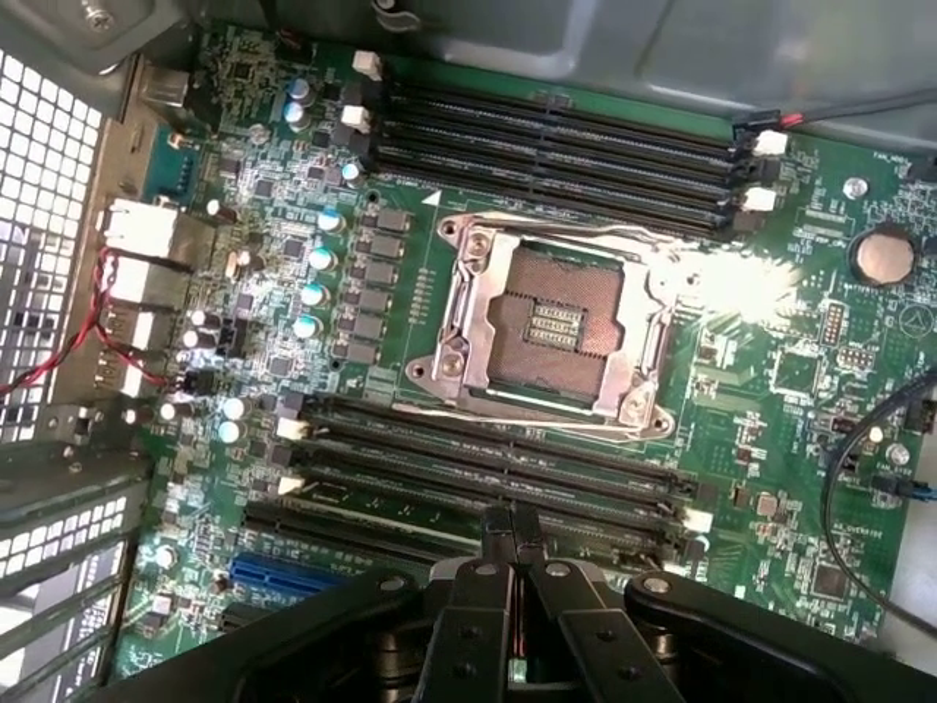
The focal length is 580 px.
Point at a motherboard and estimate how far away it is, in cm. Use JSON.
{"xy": [476, 289], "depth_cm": 21.2}
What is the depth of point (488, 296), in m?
0.211
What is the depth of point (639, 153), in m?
0.215
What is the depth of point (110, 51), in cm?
17.3
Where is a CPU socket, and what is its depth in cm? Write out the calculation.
Location: (561, 308)
Opposite edges: (445, 314), (666, 337)
Span in pixels = sqrt((666 - 445)^2 + (337 - 314)^2) = 222 px
Physical span: about 8.2 cm
Depth = focal length * physical span / span in pixels = 580 * 8.2 / 222 = 21.4 cm
